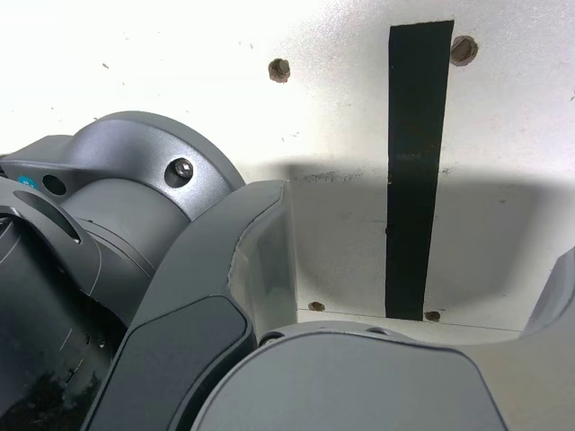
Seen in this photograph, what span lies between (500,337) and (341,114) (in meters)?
0.151

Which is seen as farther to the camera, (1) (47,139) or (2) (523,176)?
(1) (47,139)

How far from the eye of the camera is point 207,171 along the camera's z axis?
0.157 metres

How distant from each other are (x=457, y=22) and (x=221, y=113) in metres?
0.094

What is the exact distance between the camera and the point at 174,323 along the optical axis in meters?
0.070

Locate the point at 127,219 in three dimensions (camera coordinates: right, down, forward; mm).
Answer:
(-62, 1, 137)

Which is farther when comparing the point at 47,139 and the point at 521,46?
the point at 47,139

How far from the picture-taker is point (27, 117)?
178mm

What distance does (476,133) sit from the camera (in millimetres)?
131

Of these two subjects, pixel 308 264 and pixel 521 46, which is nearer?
pixel 521 46

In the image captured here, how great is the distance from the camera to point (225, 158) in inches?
6.37

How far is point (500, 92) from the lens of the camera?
0.121m

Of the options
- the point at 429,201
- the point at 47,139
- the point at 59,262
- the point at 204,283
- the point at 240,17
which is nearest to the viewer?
the point at 204,283

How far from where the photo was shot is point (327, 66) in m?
0.130

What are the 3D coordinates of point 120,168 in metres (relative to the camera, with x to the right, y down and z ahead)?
(-0.072, -0.021, 0.153)

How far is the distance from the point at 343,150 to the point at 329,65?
0.113 ft

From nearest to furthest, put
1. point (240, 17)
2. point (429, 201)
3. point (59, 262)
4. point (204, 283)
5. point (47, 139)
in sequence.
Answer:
point (204, 283) → point (59, 262) → point (240, 17) → point (429, 201) → point (47, 139)

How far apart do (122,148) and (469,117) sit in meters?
0.141

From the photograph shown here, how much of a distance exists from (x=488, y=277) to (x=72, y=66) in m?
0.216

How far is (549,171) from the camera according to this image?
13.2 centimetres

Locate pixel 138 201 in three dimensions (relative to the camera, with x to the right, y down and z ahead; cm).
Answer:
(-6.1, -0.6, 14.6)

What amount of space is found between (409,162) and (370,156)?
0.052 feet

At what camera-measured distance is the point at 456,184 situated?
0.473ft
